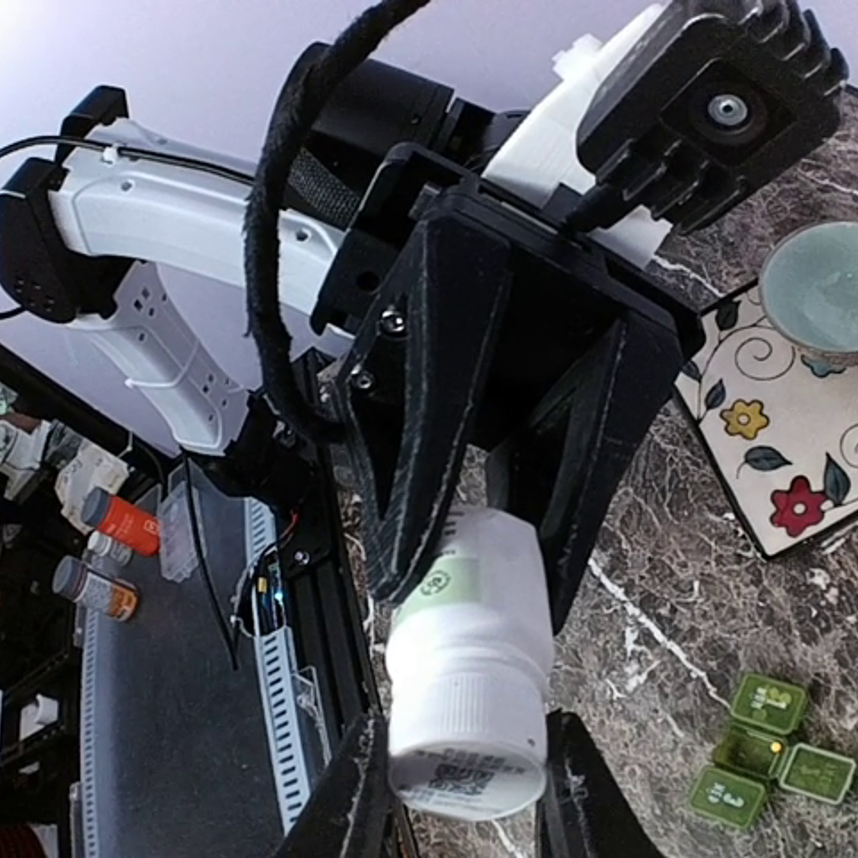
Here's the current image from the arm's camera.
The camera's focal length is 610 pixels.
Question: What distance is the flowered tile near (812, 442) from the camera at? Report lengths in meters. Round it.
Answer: 0.37 m

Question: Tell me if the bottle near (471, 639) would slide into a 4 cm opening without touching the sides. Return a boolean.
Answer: true

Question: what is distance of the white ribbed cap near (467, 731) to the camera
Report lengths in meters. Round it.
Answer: 0.08 m

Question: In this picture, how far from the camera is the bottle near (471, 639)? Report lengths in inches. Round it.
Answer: 4 in

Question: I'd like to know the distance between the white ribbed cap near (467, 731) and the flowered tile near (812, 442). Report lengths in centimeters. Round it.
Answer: 38 cm

